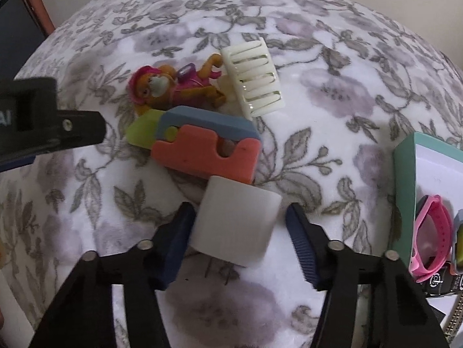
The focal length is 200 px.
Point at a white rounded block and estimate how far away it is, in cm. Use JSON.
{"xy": [235, 221], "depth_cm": 10.3}
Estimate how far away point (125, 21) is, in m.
0.25
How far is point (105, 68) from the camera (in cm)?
19.6
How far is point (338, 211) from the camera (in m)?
0.12
